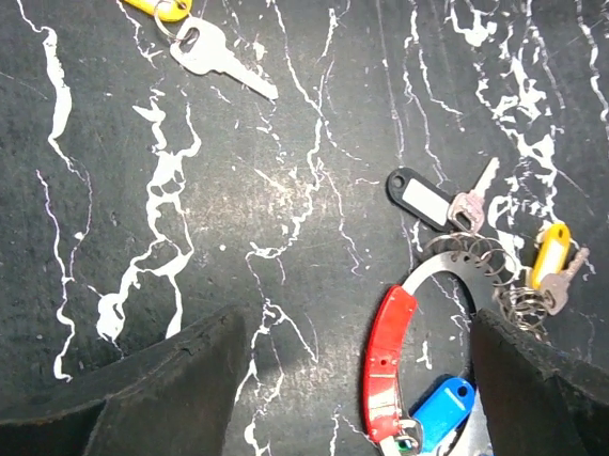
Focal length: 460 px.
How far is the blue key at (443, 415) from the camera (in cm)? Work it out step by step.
Physical span: about 2.3 cm
Endpoints: (426, 398), (455, 427)
Apparent span = sqrt((455 - 426)^2 + (427 - 398)^2) = 41 px
Depth = focal length * physical span / apparent span = 460 * 2.3 / 41 = 25.8 cm
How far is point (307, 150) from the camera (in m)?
0.240
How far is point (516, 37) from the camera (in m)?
0.289
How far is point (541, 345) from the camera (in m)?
0.108
